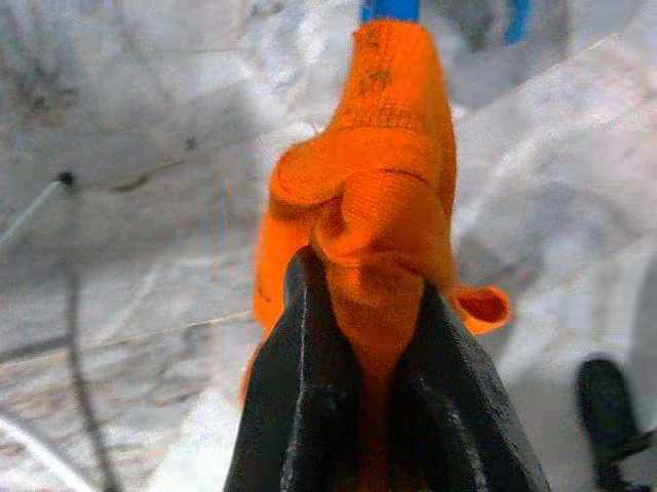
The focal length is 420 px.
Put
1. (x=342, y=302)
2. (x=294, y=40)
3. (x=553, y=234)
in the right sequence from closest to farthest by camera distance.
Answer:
(x=342, y=302)
(x=553, y=234)
(x=294, y=40)

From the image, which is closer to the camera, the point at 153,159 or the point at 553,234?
the point at 553,234

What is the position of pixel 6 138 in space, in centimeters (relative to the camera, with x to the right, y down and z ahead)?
(-66.1, -21.9, 84.0)

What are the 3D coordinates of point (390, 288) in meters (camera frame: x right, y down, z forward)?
(0.009, 0.006, 0.063)

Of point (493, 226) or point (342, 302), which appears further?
point (493, 226)

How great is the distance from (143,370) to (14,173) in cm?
50.1

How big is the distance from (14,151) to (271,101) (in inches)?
21.65

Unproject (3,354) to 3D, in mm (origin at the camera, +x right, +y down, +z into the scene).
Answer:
(-570, 187, 719)

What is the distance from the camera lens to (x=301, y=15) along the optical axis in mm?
733

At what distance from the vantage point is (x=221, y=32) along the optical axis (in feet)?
2.510

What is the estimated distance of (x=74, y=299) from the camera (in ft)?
2.346

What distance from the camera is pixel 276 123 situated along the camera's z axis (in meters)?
0.705

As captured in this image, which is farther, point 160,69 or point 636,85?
point 160,69

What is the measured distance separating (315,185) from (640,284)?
2.140 ft

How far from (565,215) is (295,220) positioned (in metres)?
0.612

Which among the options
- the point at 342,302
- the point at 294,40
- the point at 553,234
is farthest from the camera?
the point at 294,40

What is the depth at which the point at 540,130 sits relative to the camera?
62.7 cm

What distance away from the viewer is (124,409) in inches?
25.99

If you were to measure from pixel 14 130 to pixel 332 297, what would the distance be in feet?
3.402

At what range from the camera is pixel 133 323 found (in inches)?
26.92

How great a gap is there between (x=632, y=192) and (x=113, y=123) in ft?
2.924

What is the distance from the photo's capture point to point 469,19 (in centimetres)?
67.5

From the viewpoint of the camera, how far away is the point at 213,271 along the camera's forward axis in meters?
0.673
